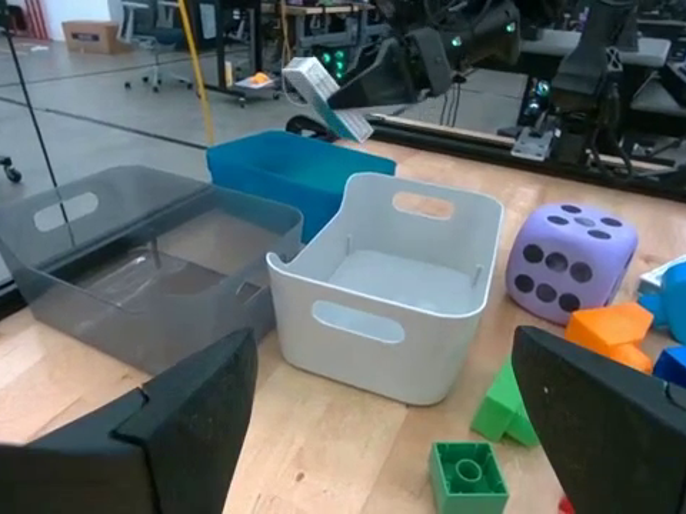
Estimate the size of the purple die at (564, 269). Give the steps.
Physical size ≈ 10.0 cm
Edges: (544, 317), (591, 208)
Size in the image = √((591 − 544)² + (317 − 208)²) = 119 px
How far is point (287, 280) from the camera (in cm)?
28.7
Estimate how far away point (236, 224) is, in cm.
39.3
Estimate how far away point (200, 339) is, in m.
0.283
